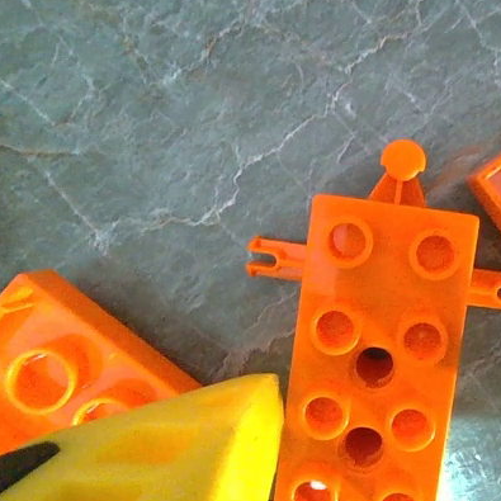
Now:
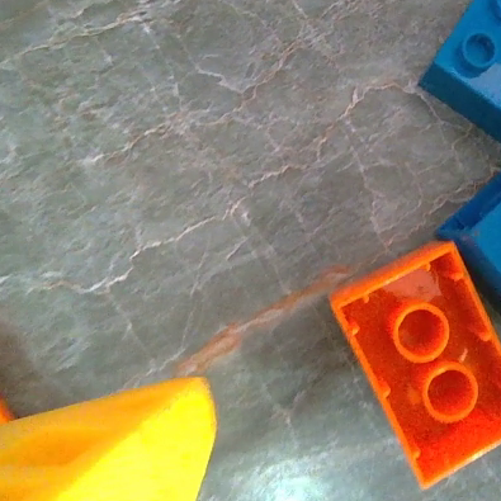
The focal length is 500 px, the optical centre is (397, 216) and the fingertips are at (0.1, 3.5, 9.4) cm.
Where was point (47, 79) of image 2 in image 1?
out of view
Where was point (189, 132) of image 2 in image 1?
[266, 23]
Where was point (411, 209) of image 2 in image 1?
out of view
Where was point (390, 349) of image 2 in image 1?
out of view
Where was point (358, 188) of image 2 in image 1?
[473, 48]
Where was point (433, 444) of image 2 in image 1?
out of view
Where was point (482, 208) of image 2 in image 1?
out of view
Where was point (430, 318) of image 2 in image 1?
out of view
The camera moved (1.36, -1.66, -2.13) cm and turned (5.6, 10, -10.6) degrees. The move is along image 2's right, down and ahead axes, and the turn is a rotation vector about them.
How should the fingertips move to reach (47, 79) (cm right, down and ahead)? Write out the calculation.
In image 1: out of view, so can't triangulate
Depth ≈ 12.4 cm
Right of the camera ≈ -8.8 cm
Down from the camera ≈ -3.5 cm
From the fingertips = (right, down, depth) - fingertips = (-8.8, -3.5, 12.4) - (0.1, 3.5, 9.4) = (-8.9, -7.0, 3.0) cm
Would the fingertips close on that exact spot? no
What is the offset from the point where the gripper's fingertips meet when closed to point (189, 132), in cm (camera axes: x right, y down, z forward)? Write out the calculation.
In image 1: (266, 23)
Lens distortion: small
Corrected for the turn = (266, 23) rotated by (-5.6, -10, 10.6) degrees = (210, 39)
Disparity in y = 39 - 132 = -93 px
Pixels from centre = 39 - 216 = -177 px
Depth = (focal length · move down - pixels from centre · move ahead) / disparity = (500 · (-1.66) - (-177) · (-2.13)) / (-93) = (-830 - 377.01) / (-93) = -1207.01 / (-93) = 13.0 cm
Right of the camera = (x - centre x) · depth / focal length = (189 - 397) · 13.0 / 500 = -5.4 cm
Down from the camera = (y - centre y) · depth / focal length = (132 - 216) · 13.0 / 500 = -2.2 cm
From the fingertips = (right, down, depth) - fingertips = (-5.4, -2.2, 13.0) - (0.1, 3.5, 9.4) = (-5.5, -5.7, 3.6) cm
Would the fingertips close on that exact spot? no
